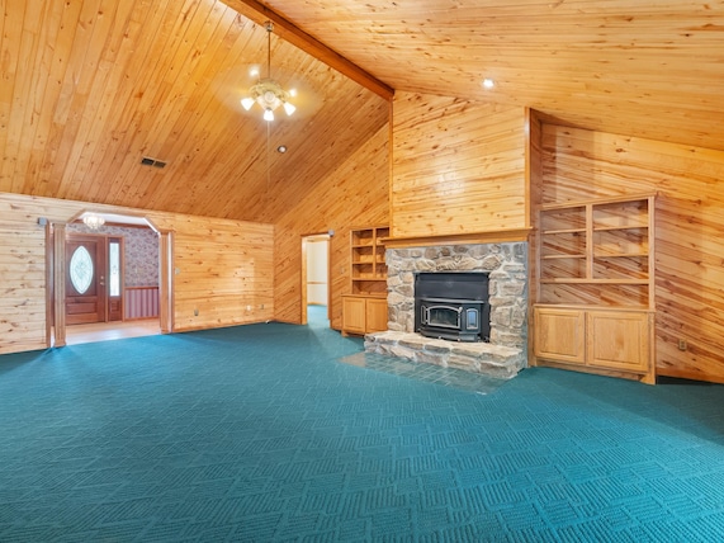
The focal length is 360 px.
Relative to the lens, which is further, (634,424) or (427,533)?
(634,424)

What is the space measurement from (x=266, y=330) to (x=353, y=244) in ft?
8.38

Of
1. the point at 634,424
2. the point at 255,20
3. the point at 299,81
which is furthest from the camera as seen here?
the point at 299,81

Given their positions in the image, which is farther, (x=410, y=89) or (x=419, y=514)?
(x=410, y=89)

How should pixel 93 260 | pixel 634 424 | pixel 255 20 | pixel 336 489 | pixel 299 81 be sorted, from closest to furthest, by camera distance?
pixel 336 489 → pixel 634 424 → pixel 255 20 → pixel 299 81 → pixel 93 260

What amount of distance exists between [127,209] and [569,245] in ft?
24.0

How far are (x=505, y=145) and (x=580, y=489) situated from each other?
3896 millimetres

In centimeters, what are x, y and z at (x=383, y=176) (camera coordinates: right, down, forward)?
(41, -185, 705)

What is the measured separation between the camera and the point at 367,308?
665 cm

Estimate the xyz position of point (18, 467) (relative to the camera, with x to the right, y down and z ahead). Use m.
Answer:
(-2.20, 1.25, 2.26)

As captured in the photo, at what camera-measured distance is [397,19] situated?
10.8 feet

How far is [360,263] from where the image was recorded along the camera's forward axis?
727cm

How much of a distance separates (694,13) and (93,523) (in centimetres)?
428

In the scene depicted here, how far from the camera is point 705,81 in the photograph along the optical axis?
277cm

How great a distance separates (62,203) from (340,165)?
4.93m

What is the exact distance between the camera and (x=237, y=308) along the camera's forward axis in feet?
27.2

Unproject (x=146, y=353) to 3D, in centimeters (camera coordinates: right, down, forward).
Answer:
(-329, 125, 542)

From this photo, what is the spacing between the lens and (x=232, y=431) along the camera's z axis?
9.13 ft

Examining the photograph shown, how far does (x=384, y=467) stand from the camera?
2288 mm

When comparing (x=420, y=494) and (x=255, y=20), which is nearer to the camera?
(x=420, y=494)

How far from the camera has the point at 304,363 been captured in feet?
15.8

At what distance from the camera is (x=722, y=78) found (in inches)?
105

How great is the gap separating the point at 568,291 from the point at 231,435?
438 centimetres
